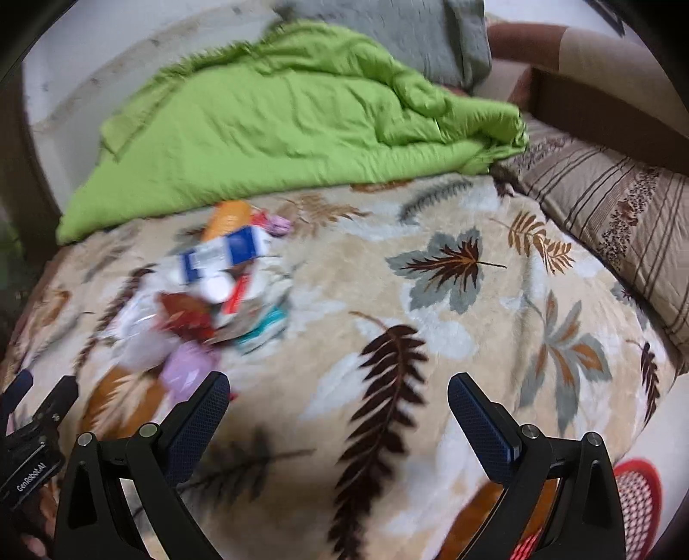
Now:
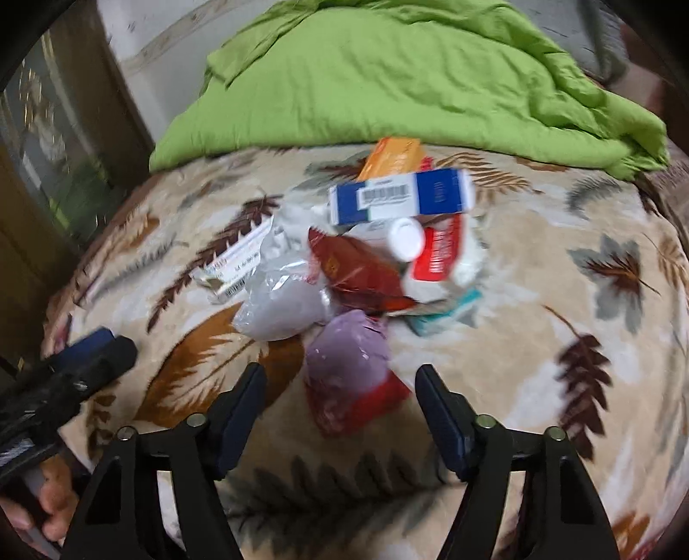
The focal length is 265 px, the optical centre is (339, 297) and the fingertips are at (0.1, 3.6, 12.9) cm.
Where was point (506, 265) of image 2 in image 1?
[315, 287]
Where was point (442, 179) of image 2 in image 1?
[243, 237]
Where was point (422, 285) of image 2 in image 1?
[226, 318]
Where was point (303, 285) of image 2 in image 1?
[153, 331]
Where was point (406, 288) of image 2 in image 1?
[218, 322]
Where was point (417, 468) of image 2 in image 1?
[246, 448]
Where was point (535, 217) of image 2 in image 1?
[351, 239]
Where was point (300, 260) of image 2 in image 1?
[151, 314]
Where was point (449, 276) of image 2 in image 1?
[237, 309]
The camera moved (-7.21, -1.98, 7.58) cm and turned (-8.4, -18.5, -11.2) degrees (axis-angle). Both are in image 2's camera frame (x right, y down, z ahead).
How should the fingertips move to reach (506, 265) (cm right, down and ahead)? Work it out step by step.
Same point in image 1: (315, 287)
Lens distortion: too large to triangulate
Estimated depth ≈ 19.4 cm
Right of the camera ≈ 14.3 cm
Down from the camera ≈ -2.8 cm
From the fingertips = (right, down, depth) − fingertips = (14.3, -2.8, 19.4) − (0.1, 3.6, 12.9) = (14.2, -6.4, 6.5) cm
Between the fingers? no
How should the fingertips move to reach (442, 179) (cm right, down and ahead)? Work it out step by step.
Same point in image 1: (243, 237)
Lens distortion: too large to triangulate
Estimated depth ≈ 16.6 cm
Right of the camera ≈ 7.3 cm
Down from the camera ≈ -8.4 cm
From the fingertips = (right, down, depth) − fingertips = (7.3, -8.4, 16.6) − (0.1, 3.6, 12.9) = (7.2, -12.0, 3.7) cm
Between the fingers? no
